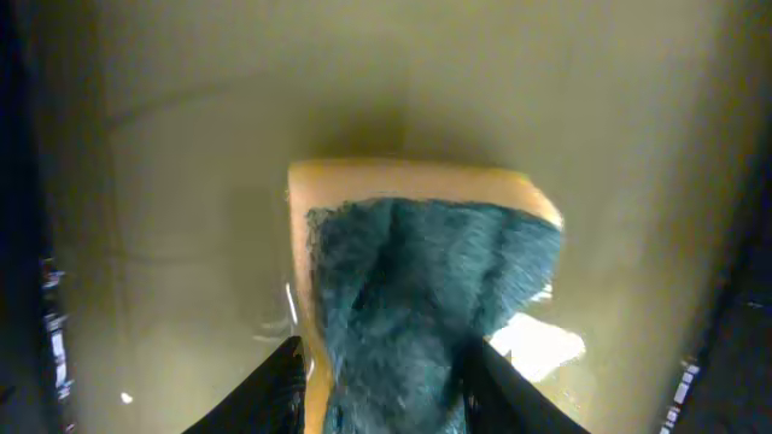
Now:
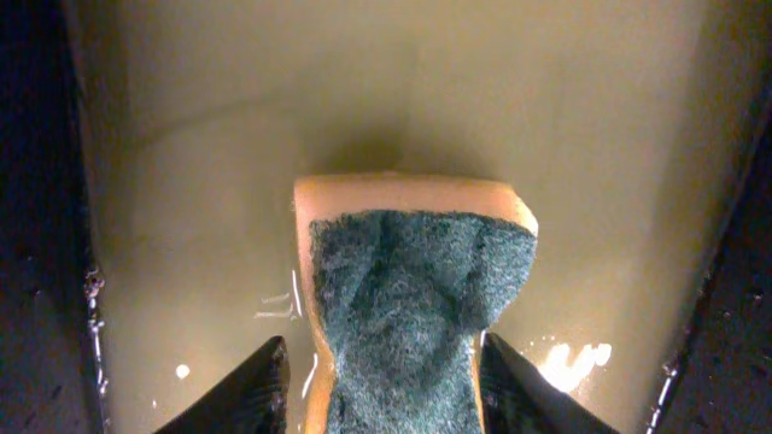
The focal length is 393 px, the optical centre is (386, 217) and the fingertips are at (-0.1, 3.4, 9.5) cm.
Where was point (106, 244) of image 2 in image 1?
[66, 236]
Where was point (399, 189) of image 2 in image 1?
[408, 176]
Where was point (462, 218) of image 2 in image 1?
[481, 209]
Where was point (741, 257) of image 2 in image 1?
[765, 254]
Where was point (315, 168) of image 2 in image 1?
[310, 153]
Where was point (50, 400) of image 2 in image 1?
[1, 401]
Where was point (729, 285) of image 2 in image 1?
[756, 276]
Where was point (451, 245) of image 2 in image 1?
[469, 239]
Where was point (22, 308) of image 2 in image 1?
out of view
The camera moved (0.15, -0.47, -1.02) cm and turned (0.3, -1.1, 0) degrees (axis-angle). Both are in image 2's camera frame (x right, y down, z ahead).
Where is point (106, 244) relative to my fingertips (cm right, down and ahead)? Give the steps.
In image 1: (66, 236)
Lens distortion: small
With the camera's turn undone = (66, 236) rotated by (-0.3, 1.1, 0) degrees = (78, 238)
Disparity in x = 78 - 106 = -28 px
Pixels from centre = 78 - 386 = -308 px
Depth = (focal length * move right - pixels from centre * move ahead) / disparity = (393 * 0.15 - (-308) * (-1.02)) / (-28) = (58.95 - 314.16) / (-28) = -255.21 / (-28) = 9.1 cm
Right of the camera = (x - centre x) * depth / focal length = (106 - 386) * 9.1 / 393 = -6.5 cm
Down from the camera = (y - centre y) * depth / focal length = (244 - 217) * 9.1 / 393 = 0.6 cm
From the fingertips = (right, down, depth) - fingertips = (-6.5, 0.6, 9.1) - (-0.1, 3.4, 9.5) = (-6.4, -2.8, -0.4) cm
Between the fingers? no
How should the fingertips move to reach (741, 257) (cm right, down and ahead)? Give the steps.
In image 1: (765, 254)
Lens distortion: small
With the camera's turn undone = (765, 254) rotated by (-0.3, 1.1, 0) degrees = (780, 257)
Disparity in x = 780 - 741 = 39 px
Pixels from centre = 780 - 386 = 394 px
Depth = (focal length * move right - pixels from centre * move ahead) / disparity = (393 * 0.15 - 394 * (-1.02)) / 39 = (58.95 - (-401.88)) / 39 = 460.83 / 39 = 11.8 cm
Right of the camera = (x - centre x) * depth / focal length = (741 - 386) * 11.8 / 393 = 10.7 cm
Down from the camera = (y - centre y) * depth / focal length = (257 - 217) * 11.8 / 393 = 1.2 cm
From the fingertips = (right, down, depth) - fingertips = (10.7, 1.2, 11.8) - (-0.1, 3.4, 9.5) = (10.8, -2.2, 2.3) cm
Between the fingers? no
